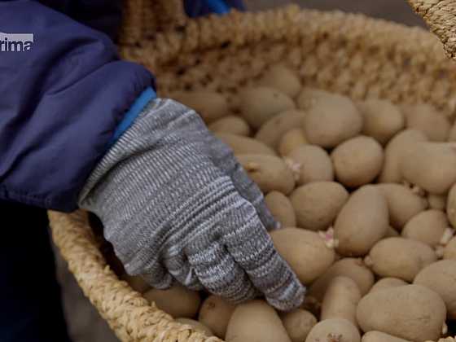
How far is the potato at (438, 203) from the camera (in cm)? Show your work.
Opposite edges: (427, 200), (446, 200)
Physical span ≈ 2.3 cm
Apparent span = 446 - 427 = 19 px
Focal length ≈ 640 px
Distance = focal length · physical span / apparent span = 640 · 2.3 / 19 = 77.5 cm
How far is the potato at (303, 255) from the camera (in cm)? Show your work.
Opposite edges: (275, 230), (313, 281)
Physical span ≈ 6.3 cm
Apparent span = √((313 - 275)² + (281 - 230)²) = 64 px
Distance = focal length · physical span / apparent span = 640 · 6.3 / 64 = 63.0 cm
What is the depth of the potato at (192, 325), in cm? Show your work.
Opposite edges: (177, 318), (213, 336)
Physical span ≈ 3.9 cm
Apparent span = √((213 - 177)² + (336 - 318)²) = 40 px
Distance = focal length · physical span / apparent span = 640 · 3.9 / 40 = 62.4 cm
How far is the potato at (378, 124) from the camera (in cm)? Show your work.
Opposite edges: (362, 121), (404, 121)
Physical span ≈ 5.9 cm
Apparent span = 404 - 362 = 42 px
Distance = focal length · physical span / apparent span = 640 · 5.9 / 42 = 89.9 cm
